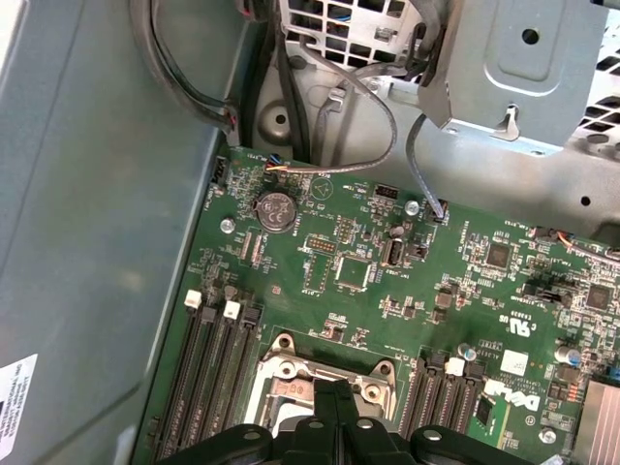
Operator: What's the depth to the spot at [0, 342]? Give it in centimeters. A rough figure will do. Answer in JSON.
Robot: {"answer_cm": 9}
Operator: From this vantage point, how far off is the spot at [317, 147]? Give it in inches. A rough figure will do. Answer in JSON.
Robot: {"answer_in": 9}
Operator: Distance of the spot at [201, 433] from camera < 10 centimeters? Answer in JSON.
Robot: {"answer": false}
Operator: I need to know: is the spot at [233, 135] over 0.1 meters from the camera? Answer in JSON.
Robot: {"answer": true}
